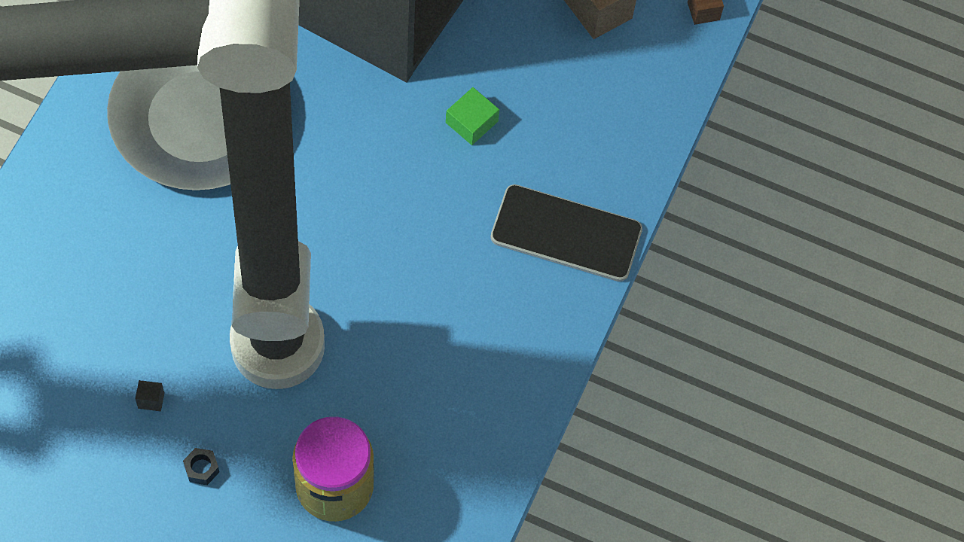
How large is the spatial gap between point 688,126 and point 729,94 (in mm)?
952

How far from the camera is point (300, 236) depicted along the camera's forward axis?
2.22m

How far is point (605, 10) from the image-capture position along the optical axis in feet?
7.53

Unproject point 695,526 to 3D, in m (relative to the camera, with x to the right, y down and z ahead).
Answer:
(0.306, 0.367, 2.935)

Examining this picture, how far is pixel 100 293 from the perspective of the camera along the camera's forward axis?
218.4cm

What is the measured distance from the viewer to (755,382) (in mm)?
3032

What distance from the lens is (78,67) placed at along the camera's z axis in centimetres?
158.2

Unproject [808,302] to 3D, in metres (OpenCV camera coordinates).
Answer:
(0.493, 0.047, 3.091)

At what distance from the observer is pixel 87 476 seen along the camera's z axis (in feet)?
6.88

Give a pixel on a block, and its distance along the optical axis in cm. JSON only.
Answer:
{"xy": [472, 116], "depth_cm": 226.2}

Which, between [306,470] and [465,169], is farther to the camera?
[465,169]

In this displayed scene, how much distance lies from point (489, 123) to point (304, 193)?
0.22 metres

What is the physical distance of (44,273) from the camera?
219.0 centimetres

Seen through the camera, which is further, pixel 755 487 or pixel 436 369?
pixel 755 487

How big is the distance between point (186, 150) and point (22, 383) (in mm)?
317

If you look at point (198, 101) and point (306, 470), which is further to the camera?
point (198, 101)

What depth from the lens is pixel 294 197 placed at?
1833 mm

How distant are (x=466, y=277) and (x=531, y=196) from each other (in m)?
0.12
